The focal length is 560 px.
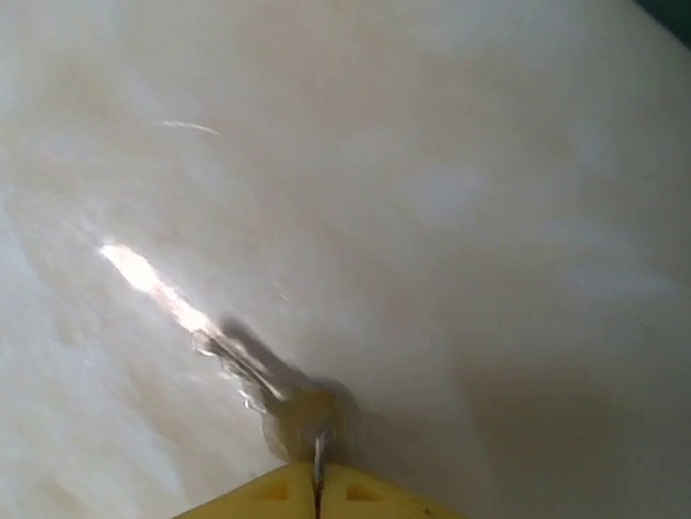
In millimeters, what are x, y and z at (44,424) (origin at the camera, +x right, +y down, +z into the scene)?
(-59, 32, 105)

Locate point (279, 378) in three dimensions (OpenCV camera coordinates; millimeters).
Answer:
(-11, 21, 96)

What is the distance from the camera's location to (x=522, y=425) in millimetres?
90

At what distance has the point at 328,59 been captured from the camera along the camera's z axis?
9.0cm

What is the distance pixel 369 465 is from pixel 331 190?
0.154 feet

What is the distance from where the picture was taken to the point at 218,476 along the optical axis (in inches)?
3.92

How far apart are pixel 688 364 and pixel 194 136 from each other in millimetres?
86

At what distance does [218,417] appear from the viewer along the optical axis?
0.099 meters

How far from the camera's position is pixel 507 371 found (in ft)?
0.294

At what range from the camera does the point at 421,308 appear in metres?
0.091

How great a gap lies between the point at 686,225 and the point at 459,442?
1.86 inches

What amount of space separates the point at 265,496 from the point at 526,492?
0.141 ft

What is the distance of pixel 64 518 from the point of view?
0.106 meters

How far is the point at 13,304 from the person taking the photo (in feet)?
0.340

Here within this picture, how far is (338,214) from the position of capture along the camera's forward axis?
9.2 cm

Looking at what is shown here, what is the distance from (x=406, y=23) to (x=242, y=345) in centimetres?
5.9

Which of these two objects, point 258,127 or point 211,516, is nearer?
point 211,516

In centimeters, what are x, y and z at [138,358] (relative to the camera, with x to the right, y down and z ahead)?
(-3.8, 1.8, 10.0)

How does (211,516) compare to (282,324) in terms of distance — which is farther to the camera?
(282,324)

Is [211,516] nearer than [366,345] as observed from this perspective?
Yes

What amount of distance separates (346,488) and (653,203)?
6.1 centimetres
